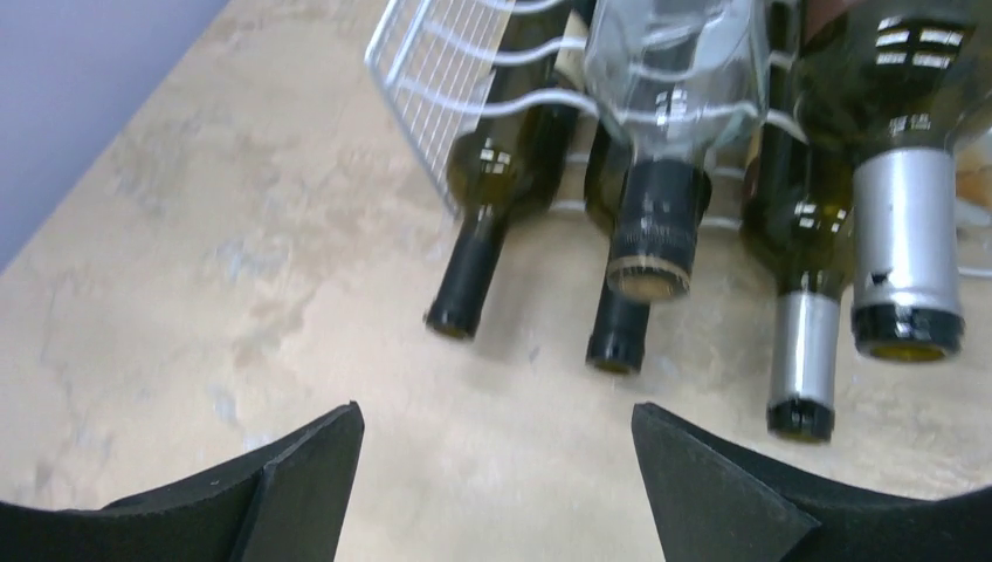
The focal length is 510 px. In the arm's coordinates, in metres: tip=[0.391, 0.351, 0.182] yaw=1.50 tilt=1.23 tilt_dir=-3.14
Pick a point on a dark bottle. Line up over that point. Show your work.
Dark bottle: pixel (614, 351)
Spot straight below the gripper: (558, 483)
Gap right in the picture ≈ 0.038 m
Gap up in the picture ≈ 0.055 m
Picture right, in the arm's axes = (cos(yaw), sin(yaw)) = (cos(1.50), sin(1.50)) = (0.071, 0.997)
Picture up, in the arm's axes = (-sin(yaw), cos(yaw)) = (-0.997, 0.071)
Move = gap right * picture right + gap up * picture up = 0.038 * (0.071, 0.997) + 0.055 * (-0.997, 0.071) = (-0.052, 0.042) m
New position = tip + move = (0.391, 0.351) + (-0.052, 0.042) = (0.339, 0.393) m
Length of the move = sqrt((-0.052)^2 + 0.042^2) = 0.067 m
Lined up to begin with (within 0.02 m)? 0.067 >= 0.02, so no
